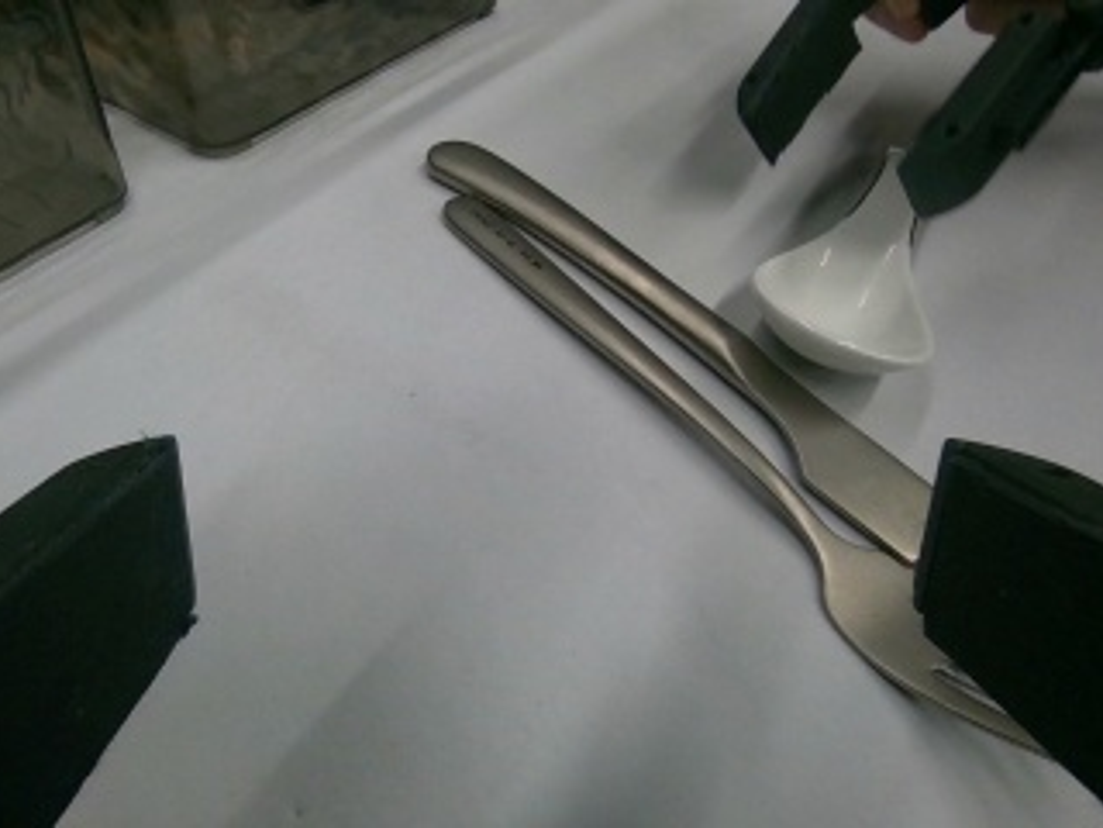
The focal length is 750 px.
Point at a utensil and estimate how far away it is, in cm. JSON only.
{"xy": [863, 577], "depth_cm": 14.0}
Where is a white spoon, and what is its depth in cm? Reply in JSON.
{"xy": [832, 288], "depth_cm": 18.5}
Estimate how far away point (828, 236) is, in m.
0.20
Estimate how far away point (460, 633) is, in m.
0.13
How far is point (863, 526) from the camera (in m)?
0.15
